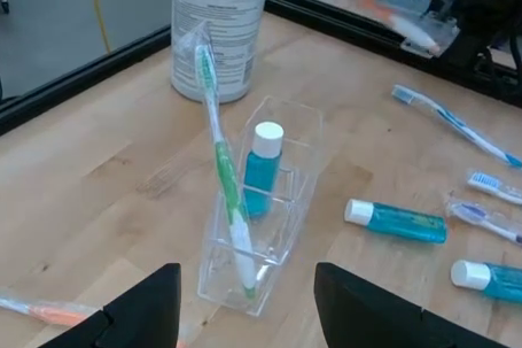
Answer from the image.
Operator: Would you agree or disagree with calling it a mistake to say the white cap @ (469, 273) is right of the gripper from the camera's view?
Robot: disagree
Operator: If I slice the image with a vertical cut through the gripper, which piece, left or right, would contain the white cap @ (469, 273)?
Robot: right
